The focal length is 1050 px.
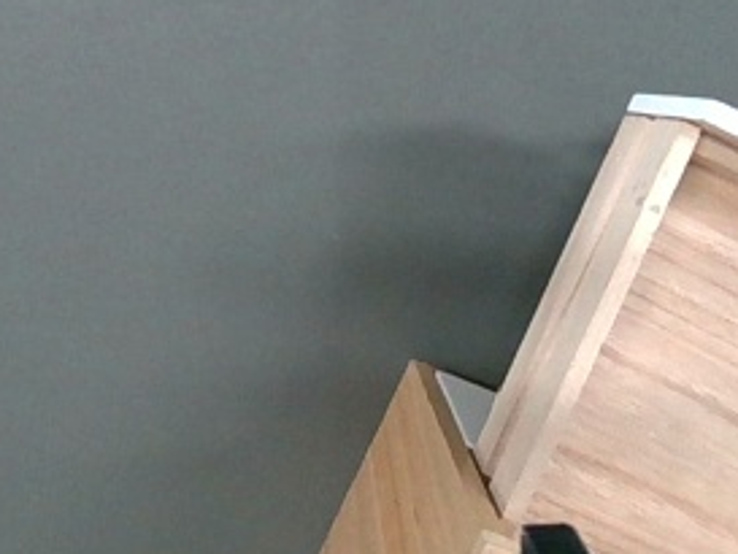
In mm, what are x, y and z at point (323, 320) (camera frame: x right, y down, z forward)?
(-27, 24, 600)

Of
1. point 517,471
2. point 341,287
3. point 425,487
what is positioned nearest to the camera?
point 517,471

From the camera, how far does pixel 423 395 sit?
55.9 cm

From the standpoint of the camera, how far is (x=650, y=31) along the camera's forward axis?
572 millimetres

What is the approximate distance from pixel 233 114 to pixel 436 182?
118mm

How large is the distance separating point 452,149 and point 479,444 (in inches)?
6.77

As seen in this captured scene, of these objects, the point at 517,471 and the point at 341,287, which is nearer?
the point at 517,471

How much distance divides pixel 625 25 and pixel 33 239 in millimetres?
345

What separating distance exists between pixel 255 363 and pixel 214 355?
24mm

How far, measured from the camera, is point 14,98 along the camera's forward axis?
1.804 feet

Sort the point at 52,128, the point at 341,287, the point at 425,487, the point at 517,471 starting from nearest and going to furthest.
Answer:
the point at 517,471 < the point at 425,487 < the point at 52,128 < the point at 341,287

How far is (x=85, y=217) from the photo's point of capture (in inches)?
22.50

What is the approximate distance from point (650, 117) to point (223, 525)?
0.347 metres

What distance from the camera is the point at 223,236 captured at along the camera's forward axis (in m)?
0.582

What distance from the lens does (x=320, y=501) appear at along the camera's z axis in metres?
0.630

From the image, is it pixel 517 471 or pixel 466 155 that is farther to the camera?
pixel 466 155

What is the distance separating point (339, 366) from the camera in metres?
0.609

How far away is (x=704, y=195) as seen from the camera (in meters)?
0.477

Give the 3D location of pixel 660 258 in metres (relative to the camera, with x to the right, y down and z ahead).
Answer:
(0.130, -0.009, 0.484)

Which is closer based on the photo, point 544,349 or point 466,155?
point 544,349

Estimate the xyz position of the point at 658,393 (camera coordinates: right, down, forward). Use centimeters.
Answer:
(13.1, 5.2, 49.6)

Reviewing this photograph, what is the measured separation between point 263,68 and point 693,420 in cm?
27.8

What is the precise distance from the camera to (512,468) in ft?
1.458
